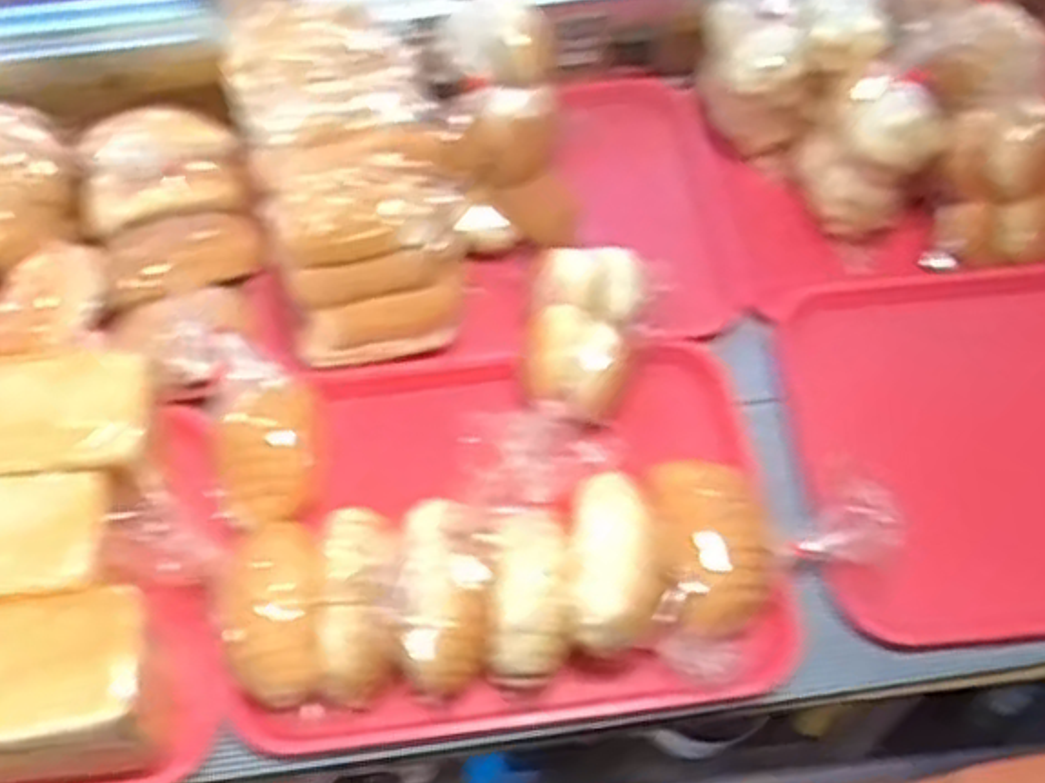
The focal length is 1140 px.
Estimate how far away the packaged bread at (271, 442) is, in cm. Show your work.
Endpoints: (255, 380), (254, 528)
Actual size ~ 11.2 cm
Size in pixels = sqrt((255 - 254)**2 + (528 - 380)**2) = 148 px
Depth = focal length * actual size / size in pixels = 1140 * 11.2 / 148 = 86.3 cm
